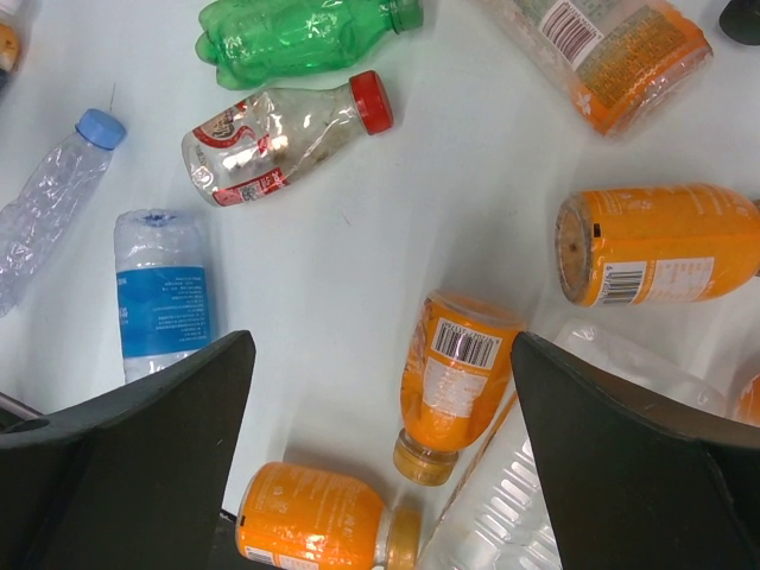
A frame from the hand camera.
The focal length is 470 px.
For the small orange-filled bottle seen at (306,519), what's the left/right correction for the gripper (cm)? 4.8 centimeters to the left.
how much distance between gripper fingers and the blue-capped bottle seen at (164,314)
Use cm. 24.5 centimeters.
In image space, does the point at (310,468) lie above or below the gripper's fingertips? Below.
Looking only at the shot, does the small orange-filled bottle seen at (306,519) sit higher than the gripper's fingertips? No.
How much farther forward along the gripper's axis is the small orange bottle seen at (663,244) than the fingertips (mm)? 72 millimeters.
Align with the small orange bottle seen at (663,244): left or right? Right.
